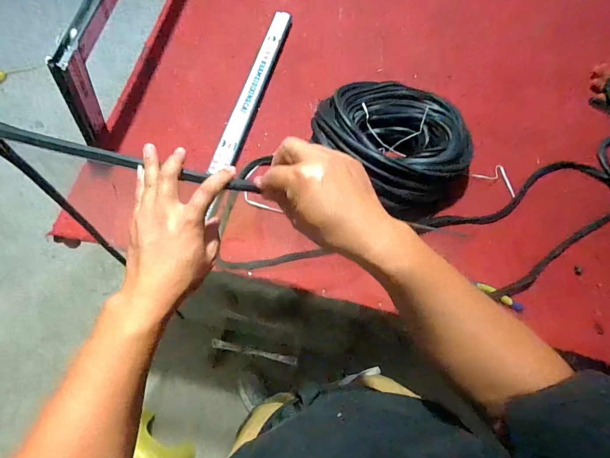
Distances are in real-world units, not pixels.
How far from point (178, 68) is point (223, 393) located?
48.75 inches

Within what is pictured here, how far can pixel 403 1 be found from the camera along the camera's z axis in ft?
3.729

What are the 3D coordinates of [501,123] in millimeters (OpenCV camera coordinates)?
(595, -319, 1020)

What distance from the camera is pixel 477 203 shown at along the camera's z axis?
0.924m

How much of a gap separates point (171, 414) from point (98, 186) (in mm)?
1036

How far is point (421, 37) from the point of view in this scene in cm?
101.7

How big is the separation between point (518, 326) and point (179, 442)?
1476mm

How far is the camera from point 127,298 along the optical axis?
1.153 ft

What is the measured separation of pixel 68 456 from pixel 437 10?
137.3cm

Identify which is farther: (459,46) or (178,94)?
(459,46)

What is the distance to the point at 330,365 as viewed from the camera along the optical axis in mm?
1374

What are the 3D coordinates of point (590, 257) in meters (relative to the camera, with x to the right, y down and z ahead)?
(0.766, 0.076, 0.904)

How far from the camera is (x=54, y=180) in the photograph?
4.470 feet

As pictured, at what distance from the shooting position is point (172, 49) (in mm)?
964

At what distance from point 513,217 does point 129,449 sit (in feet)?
2.814

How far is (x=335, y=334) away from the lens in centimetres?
137.9

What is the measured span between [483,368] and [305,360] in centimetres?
115.7

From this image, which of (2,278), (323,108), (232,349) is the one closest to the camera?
(323,108)

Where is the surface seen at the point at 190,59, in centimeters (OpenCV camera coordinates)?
(-32.2, -47.8, 95.2)

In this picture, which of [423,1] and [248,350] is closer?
[423,1]

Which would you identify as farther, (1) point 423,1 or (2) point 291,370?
(2) point 291,370

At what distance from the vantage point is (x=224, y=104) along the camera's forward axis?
883 millimetres

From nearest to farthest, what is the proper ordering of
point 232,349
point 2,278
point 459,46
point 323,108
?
point 323,108, point 459,46, point 232,349, point 2,278
